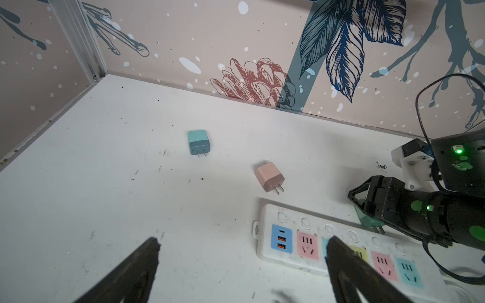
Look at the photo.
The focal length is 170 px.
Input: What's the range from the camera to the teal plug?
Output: approximately 13.9 inches
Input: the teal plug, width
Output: approximately 1.6 inches
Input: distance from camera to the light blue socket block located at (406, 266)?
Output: approximately 10.8 inches
